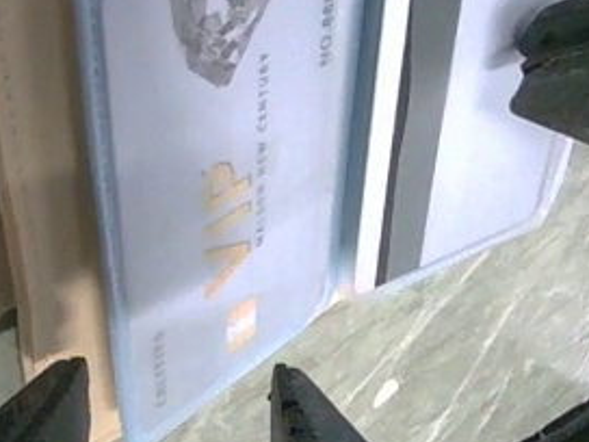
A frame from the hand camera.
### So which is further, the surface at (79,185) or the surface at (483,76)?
surface at (483,76)

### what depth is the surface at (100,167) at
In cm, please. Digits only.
13.3

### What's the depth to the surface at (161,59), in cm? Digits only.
13.5

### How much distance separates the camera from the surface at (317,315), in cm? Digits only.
20.3

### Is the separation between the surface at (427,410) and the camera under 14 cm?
no

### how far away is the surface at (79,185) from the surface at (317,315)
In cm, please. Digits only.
7.6

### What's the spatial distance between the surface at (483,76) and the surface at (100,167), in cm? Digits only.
8.9

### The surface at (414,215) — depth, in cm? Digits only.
20.0

